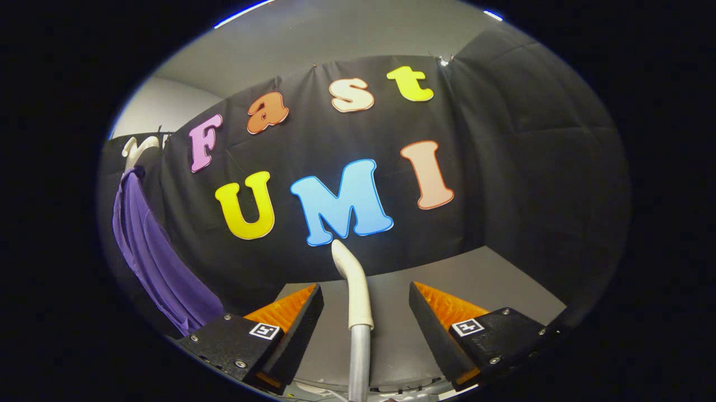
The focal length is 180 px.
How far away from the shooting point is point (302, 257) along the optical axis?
0.709 meters

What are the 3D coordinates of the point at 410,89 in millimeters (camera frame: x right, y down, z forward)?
(212, -620, 643)

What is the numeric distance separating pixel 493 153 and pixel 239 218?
1082 mm

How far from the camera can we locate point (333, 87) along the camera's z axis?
2.128 feet

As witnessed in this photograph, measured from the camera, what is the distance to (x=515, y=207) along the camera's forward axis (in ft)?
1.564

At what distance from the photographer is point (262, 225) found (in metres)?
0.690

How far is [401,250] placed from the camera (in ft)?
2.308

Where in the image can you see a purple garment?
(159,256)

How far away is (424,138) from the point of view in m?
0.666

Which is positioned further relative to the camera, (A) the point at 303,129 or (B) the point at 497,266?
(A) the point at 303,129

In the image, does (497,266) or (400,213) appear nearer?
(497,266)

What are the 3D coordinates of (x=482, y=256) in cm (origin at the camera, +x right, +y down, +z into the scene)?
(25.4, 12.0, 32.2)

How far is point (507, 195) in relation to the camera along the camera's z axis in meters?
0.505

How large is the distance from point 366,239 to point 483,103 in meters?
0.785

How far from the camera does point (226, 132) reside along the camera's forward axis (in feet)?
2.114

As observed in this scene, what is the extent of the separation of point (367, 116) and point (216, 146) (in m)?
0.761

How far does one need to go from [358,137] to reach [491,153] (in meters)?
0.519

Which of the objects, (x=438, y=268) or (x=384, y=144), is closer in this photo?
(x=438, y=268)

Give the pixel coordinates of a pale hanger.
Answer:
(136, 150)
